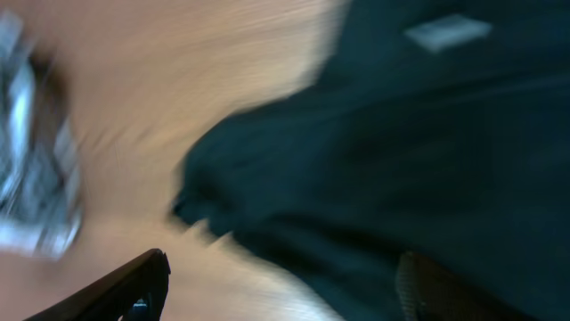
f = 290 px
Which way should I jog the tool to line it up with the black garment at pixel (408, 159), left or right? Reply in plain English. To grasp the black garment at pixel (408, 159), the jaws have to slide right.
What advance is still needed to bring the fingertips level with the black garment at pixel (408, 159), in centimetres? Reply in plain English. In the gripper's forward direction, the gap from the tips to the black garment at pixel (408, 159) measures 16.7 centimetres.
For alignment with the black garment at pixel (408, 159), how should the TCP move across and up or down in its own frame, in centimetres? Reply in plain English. To center the black garment at pixel (408, 159) on the tool axis, the gripper moves 11.3 centimetres to the right and 3.7 centimetres down.
